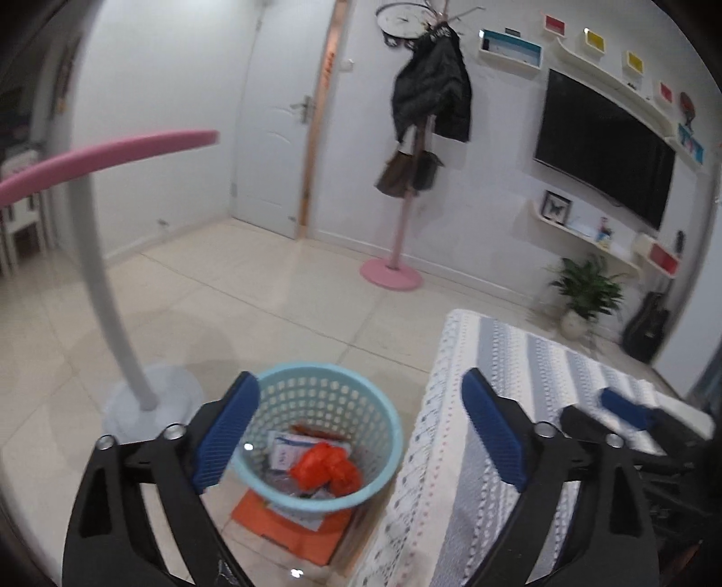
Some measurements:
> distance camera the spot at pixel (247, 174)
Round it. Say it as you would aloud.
six feet
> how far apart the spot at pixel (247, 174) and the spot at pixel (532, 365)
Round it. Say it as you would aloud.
seven feet
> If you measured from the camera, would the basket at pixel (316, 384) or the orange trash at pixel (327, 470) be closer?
the orange trash
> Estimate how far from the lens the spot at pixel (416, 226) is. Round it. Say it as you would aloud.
six feet
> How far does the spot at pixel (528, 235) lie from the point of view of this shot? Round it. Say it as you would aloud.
five feet
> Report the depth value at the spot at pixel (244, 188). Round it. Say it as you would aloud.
seven feet
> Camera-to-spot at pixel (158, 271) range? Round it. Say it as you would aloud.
four feet
